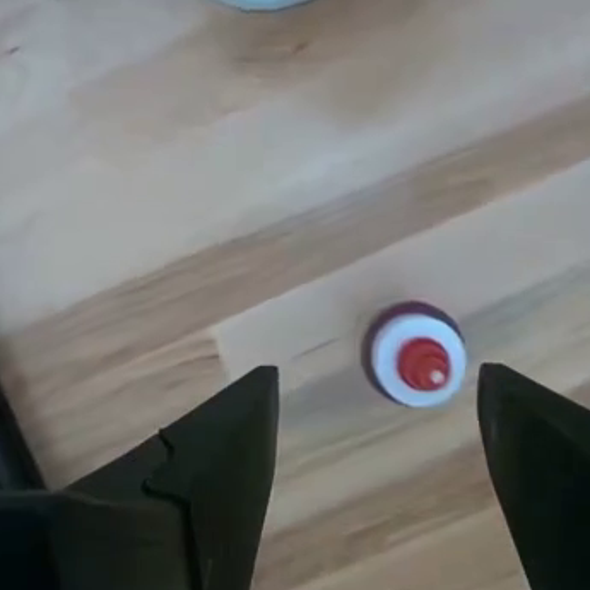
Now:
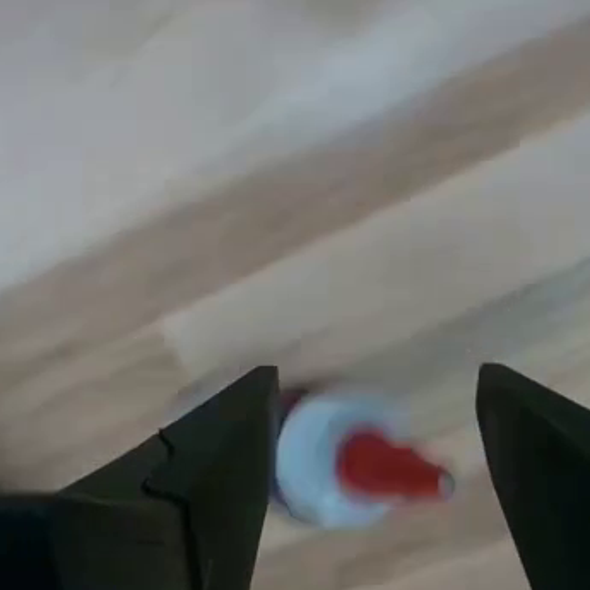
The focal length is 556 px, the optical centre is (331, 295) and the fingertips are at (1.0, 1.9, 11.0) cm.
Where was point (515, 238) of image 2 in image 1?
[480, 270]
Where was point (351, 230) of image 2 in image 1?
[358, 262]
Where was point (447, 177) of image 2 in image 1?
[429, 227]
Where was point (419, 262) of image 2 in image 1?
[410, 287]
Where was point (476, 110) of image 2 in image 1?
[451, 181]
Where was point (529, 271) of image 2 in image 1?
[490, 293]
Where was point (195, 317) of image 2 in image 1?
[234, 326]
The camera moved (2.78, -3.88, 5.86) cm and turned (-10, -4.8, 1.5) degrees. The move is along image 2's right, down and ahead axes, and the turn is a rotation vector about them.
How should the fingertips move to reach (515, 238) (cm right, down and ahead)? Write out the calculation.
In image 1: (480, 270)
Lens distortion: small
Corrected for the turn = (480, 270) rotated by (10, 4.8, -1.5) degrees = (534, 164)
Shift in y = 164 - 238 = -74 px
Pixels from centre = 164 - 295 = -131 px
Depth = (focal length * move down - pixels from centre * move ahead) / shift = (556 * (-3.88) - (-131) * 5.86) / (-74) = (-2157.28 - (-767.66)) / (-74) = -1389.62 / (-74) = 18.8 cm
Right of the camera = (x - centre x) * depth / focal length = (515 - 331) * 18.8 / 556 = 6.2 cm
Down from the camera = (y - centre y) * depth / focal length = (238 - 295) * 18.8 / 556 = -1.9 cm
Offset = (right, down, depth) - fingertips = (6.2, -1.9, 18.8) - (1.0, 1.9, 11.0) = (5.2, -3.8, 7.8) cm
Is that point where the fingertips would close? no
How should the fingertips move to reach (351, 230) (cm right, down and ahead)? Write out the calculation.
In image 1: (358, 262)
Lens distortion: small
Corrected for the turn = (358, 262) rotated by (10, 4.8, -1.5) degrees = (404, 161)
Shift in y = 161 - 230 = -69 px
Pixels from centre = 161 - 295 = -134 px
Depth = (focal length * move down - pixels from centre * move ahead) / shift = (556 * (-3.88) - (-134) * 5.86) / (-69) = (-2157.28 - (-785.24)) / (-69) = -1372.04 / (-69) = 19.9 cm
Right of the camera = (x - centre x) * depth / focal length = (351 - 331) * 19.9 / 556 = 0.7 cm
Down from the camera = (y - centre y) * depth / focal length = (230 - 295) * 19.9 / 556 = -2.3 cm
Offset = (right, down, depth) - fingertips = (0.7, -2.3, 19.9) - (1.0, 1.9, 11.0) = (-0.3, -4.2, 8.9) cm
Is that point where the fingertips would close? no
